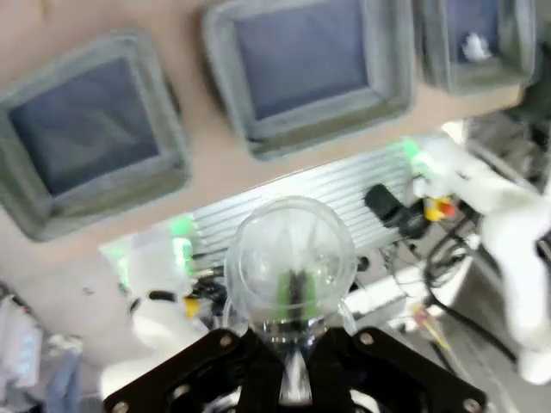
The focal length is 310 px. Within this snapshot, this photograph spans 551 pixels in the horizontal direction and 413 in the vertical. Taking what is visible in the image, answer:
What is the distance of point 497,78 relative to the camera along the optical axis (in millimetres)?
494

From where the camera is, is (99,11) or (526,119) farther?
(526,119)

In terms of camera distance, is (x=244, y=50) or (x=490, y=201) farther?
(x=490, y=201)

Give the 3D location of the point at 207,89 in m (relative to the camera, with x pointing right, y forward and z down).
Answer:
(-0.101, 0.413, -0.172)

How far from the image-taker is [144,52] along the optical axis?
0.281 metres

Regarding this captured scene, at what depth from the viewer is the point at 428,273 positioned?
1.007 metres

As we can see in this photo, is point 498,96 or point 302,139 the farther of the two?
point 498,96

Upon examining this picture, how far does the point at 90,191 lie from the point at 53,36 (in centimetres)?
24.5

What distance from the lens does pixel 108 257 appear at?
676 millimetres

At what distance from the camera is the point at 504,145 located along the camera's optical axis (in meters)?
2.177

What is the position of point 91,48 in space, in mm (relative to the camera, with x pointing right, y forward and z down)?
(-199, 258, -173)

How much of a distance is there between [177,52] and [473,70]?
56.1cm

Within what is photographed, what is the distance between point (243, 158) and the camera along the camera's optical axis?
1.641 feet

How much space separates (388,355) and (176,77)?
16.33 inches

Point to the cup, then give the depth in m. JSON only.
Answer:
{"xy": [292, 259], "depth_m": 0.115}

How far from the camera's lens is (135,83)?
365 mm

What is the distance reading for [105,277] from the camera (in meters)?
1.720

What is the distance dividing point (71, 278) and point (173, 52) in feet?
6.026
